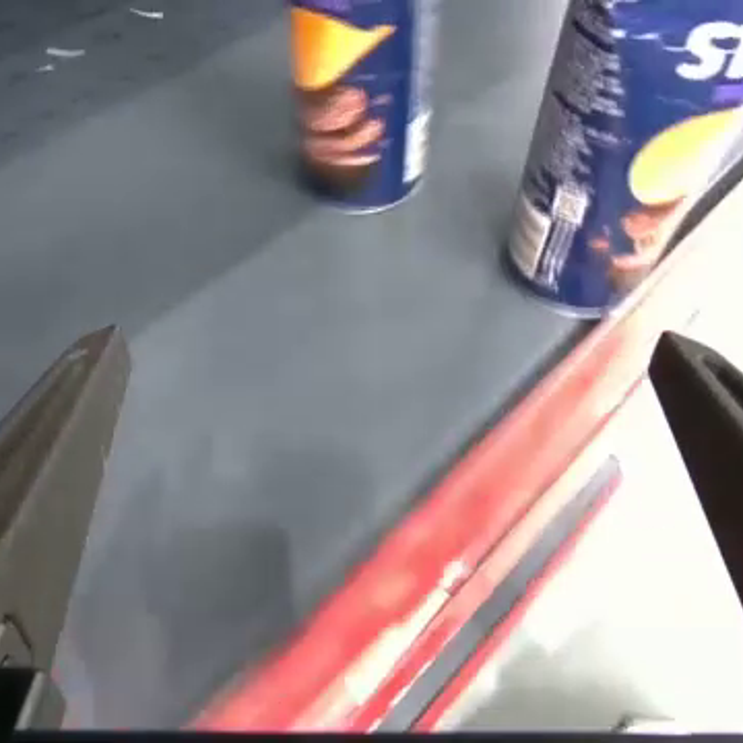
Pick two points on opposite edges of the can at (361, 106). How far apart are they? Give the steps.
True size ~ 6.4 cm
Opposite edges: (296, 106), (430, 106)
Size in pixels = 430 - 296 = 134 px
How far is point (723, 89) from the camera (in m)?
0.217
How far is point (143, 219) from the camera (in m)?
0.350
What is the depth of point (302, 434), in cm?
27.2
